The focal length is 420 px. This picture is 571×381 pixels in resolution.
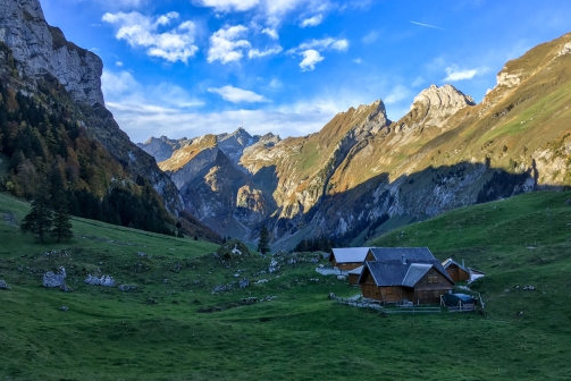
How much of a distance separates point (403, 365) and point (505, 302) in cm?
2345

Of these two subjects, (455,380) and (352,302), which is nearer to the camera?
(455,380)

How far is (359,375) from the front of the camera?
96.5ft

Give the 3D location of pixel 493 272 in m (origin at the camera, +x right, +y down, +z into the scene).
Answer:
(31.29, 12.40, 62.85)

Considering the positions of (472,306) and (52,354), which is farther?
(472,306)

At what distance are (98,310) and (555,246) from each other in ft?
224

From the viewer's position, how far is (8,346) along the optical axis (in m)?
29.0

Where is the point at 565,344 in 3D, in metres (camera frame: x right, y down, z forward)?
(24.08, 13.21, 35.79)

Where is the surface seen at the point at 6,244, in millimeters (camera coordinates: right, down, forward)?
(-44730, 8646, 68967)

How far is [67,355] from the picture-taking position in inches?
1215

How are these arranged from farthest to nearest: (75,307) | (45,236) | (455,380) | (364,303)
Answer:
(45,236), (364,303), (75,307), (455,380)

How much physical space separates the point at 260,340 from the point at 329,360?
795 centimetres

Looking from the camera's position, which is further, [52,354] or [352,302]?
[352,302]

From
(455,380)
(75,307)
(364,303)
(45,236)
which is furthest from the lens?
(45,236)

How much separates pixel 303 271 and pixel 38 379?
180ft

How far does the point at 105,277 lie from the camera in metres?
60.2

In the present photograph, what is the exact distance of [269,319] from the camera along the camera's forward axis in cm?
4755

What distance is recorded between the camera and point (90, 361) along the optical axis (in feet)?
101

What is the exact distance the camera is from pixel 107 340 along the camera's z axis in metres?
35.7

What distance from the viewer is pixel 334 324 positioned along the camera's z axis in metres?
44.7

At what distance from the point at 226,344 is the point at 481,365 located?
21.0m

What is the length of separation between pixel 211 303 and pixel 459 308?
3187cm

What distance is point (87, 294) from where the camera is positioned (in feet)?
175
